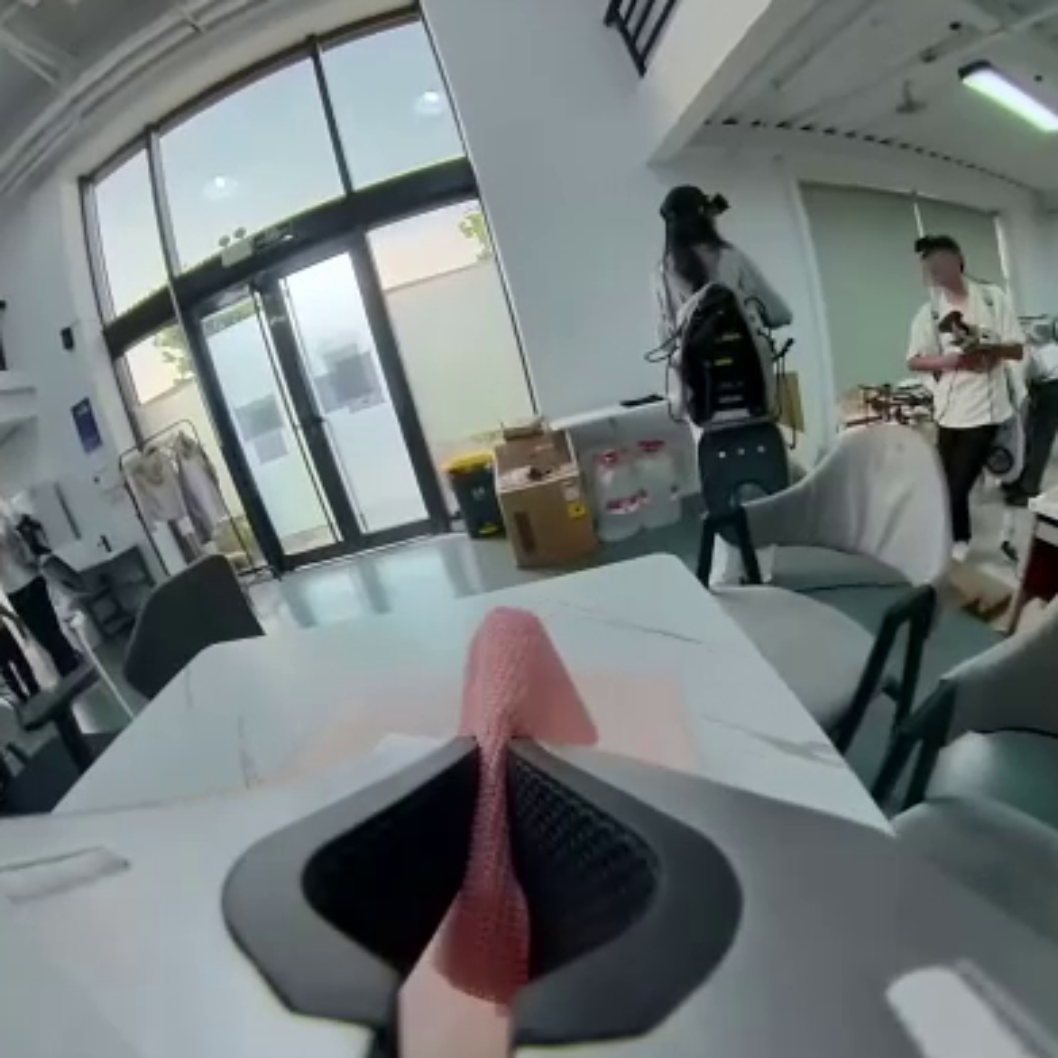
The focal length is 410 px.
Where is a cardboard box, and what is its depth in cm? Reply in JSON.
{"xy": [539, 483], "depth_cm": 214.1}
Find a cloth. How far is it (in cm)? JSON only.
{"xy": [515, 694], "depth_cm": 8.6}
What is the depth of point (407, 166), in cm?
225.1
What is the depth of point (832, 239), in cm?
212.3
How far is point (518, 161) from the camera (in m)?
2.06
